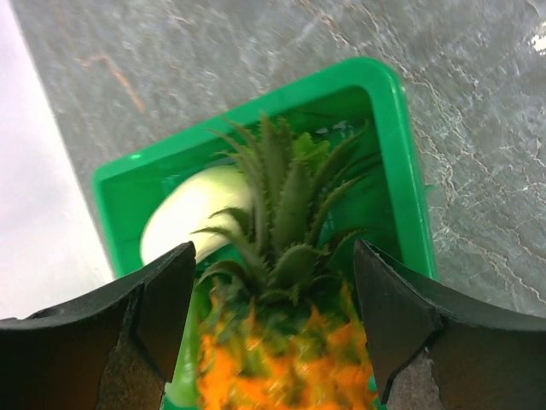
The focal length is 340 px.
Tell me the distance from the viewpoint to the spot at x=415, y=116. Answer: 18.2 centimeters.
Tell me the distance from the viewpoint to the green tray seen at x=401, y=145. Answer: 13.1 centimeters.
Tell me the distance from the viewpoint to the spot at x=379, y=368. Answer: 11.1 centimeters.
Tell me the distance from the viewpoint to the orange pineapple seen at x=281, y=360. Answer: 15.0 centimeters.
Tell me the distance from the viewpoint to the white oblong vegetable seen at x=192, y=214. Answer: 21.5 centimeters.
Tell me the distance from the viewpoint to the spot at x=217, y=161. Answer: 25.4 centimeters.
